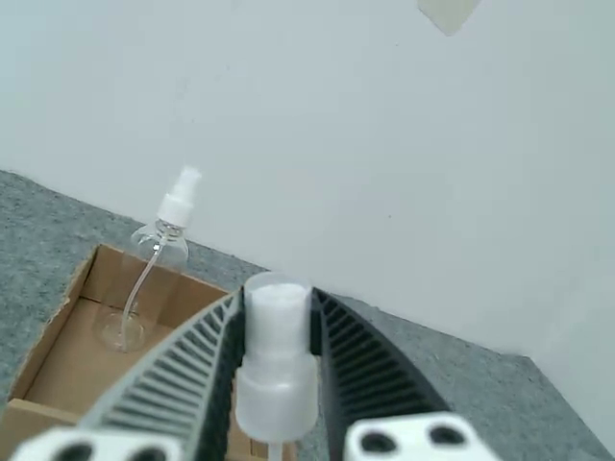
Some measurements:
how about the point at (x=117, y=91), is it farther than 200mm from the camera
Yes
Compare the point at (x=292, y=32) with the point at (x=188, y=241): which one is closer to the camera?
point at (x=292, y=32)
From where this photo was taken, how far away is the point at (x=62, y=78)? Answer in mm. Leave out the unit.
434
